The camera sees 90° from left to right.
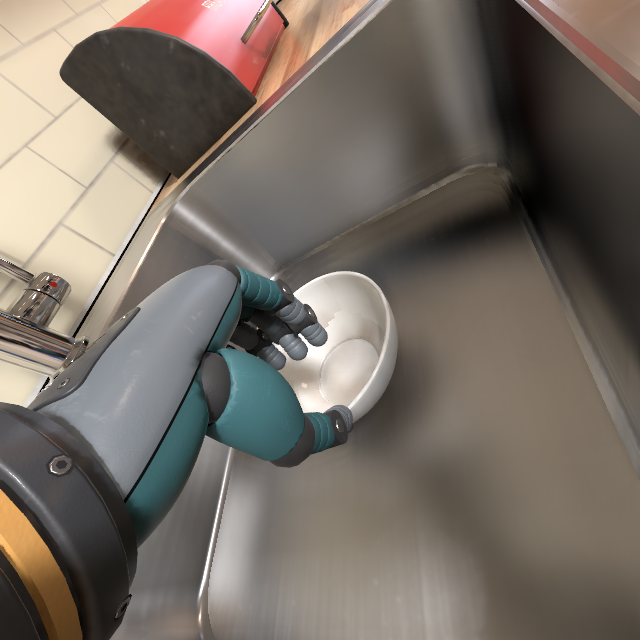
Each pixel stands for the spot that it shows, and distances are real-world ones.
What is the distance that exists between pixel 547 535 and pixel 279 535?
0.202 meters

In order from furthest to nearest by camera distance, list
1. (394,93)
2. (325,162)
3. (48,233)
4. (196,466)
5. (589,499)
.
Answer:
(48,233) → (325,162) → (196,466) → (394,93) → (589,499)

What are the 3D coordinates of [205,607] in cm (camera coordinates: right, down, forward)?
(-10.3, 25.9, 28.6)

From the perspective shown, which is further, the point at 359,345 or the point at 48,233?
the point at 48,233

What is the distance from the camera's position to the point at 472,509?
20.0cm

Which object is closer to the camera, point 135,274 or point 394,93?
point 394,93

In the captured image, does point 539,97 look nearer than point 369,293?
Yes

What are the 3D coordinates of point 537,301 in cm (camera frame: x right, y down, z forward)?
(16.3, -1.4, 23.7)

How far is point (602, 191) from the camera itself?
0.113 meters

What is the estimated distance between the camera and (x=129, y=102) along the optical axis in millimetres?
411

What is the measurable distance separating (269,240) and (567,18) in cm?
39.1

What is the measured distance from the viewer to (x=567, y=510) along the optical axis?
173mm

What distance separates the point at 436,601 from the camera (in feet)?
0.620

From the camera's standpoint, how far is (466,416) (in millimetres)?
229

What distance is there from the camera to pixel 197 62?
37.1cm

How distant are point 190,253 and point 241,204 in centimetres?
9.3

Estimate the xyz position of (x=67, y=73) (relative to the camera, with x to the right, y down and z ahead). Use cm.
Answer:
(-30.9, -30.2, 38.9)

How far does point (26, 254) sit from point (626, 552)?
1.874 feet

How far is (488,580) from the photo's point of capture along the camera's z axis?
179 mm

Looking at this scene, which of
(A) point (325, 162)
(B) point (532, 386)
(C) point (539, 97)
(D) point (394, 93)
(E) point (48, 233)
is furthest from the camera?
(E) point (48, 233)

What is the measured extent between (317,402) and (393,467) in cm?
9.0

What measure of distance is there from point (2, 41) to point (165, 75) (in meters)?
0.250

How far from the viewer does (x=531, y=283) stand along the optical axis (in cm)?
24.7
